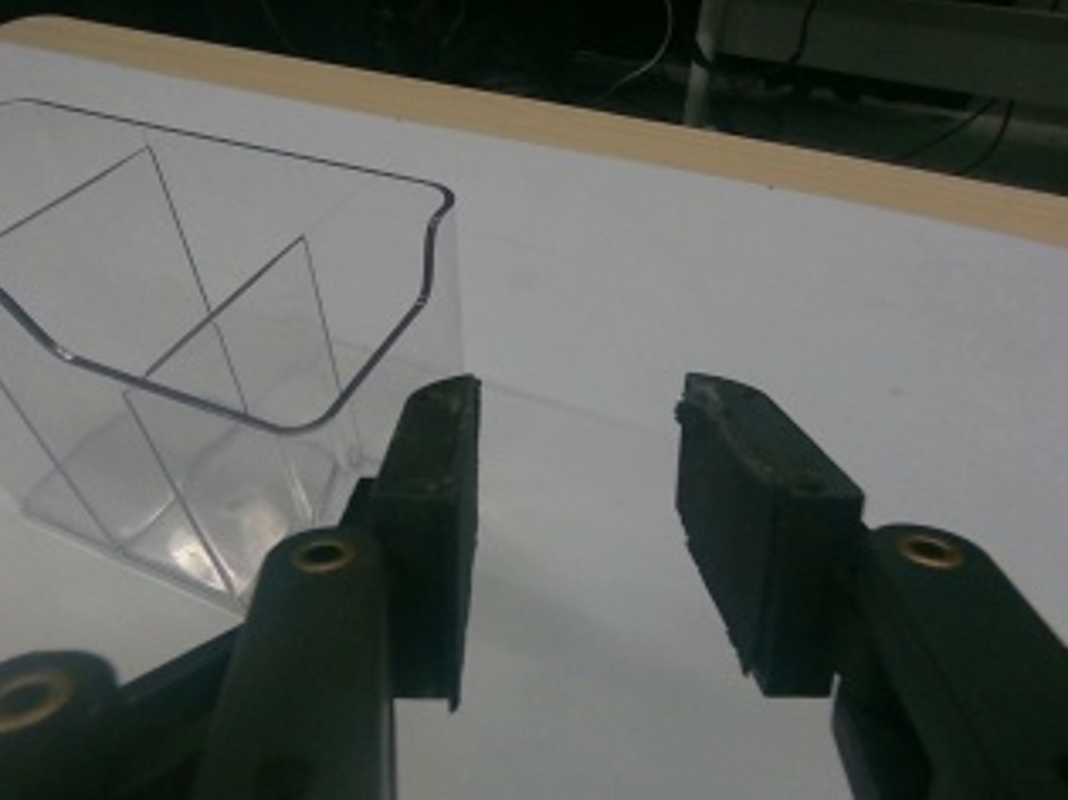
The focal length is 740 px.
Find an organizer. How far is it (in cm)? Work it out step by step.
Location: (157, 300)
Opposite edges: (76, 534), (161, 126)
Size in pixels = sqrt((161 - 76)**2 + (534 - 126)**2) = 417 px
Actual size ~ 11.3 cm
Distance from the camera = focal length * actual size / size in pixels = 740 * 11.3 / 417 = 20.1 cm
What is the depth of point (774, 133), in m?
1.71
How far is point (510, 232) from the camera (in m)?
0.32
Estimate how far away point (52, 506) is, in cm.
20.2
